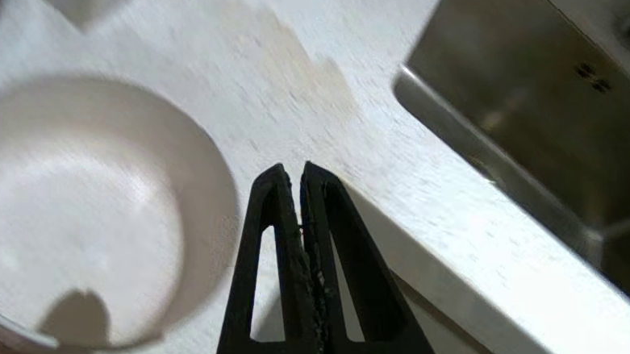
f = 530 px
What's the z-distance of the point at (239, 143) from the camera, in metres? 0.308 m
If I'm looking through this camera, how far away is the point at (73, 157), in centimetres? 24.7 cm
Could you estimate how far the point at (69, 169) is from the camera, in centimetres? 24.3 cm
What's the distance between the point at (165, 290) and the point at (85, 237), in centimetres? 4.5 cm
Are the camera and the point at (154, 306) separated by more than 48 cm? nope
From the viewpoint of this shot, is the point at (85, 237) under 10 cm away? nope
